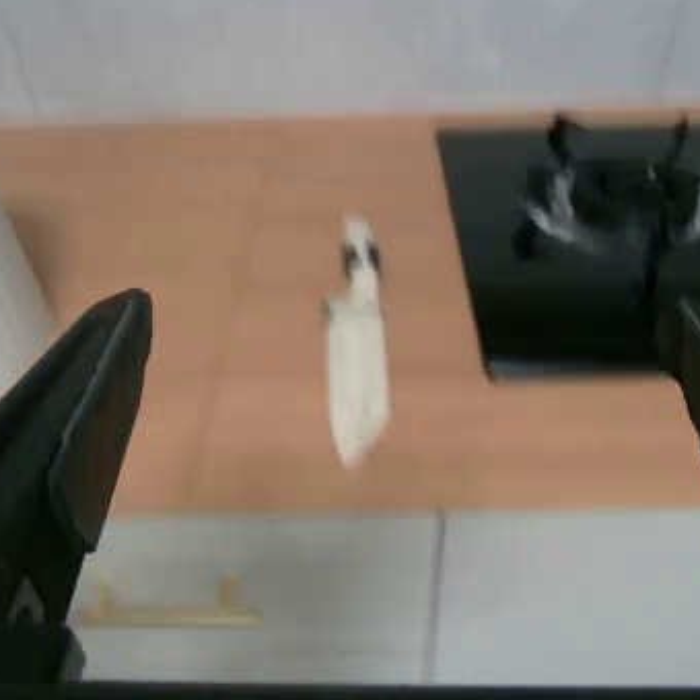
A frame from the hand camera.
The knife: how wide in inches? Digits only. 1.6
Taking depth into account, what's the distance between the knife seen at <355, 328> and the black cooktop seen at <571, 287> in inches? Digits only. 7.3
